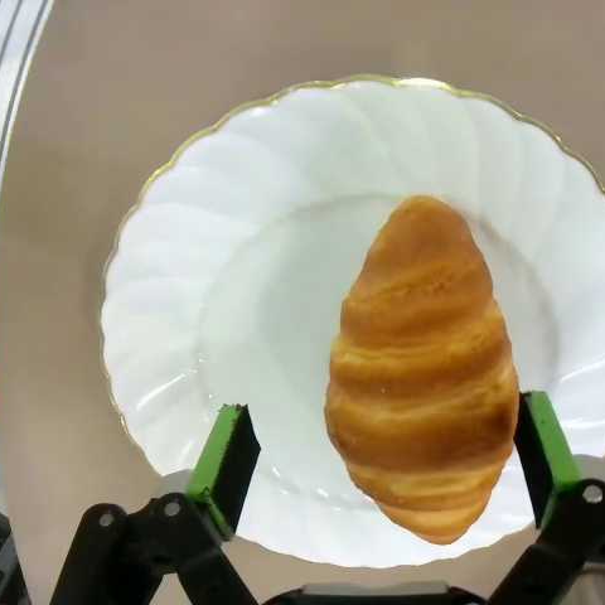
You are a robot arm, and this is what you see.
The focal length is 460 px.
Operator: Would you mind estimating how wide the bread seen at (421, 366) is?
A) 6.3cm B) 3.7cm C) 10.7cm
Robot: A)
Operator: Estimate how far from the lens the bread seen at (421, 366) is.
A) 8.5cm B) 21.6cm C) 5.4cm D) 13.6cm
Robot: D)
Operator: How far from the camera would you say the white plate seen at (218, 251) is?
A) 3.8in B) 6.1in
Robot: B)
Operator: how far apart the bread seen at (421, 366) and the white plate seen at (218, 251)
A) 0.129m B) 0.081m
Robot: B)
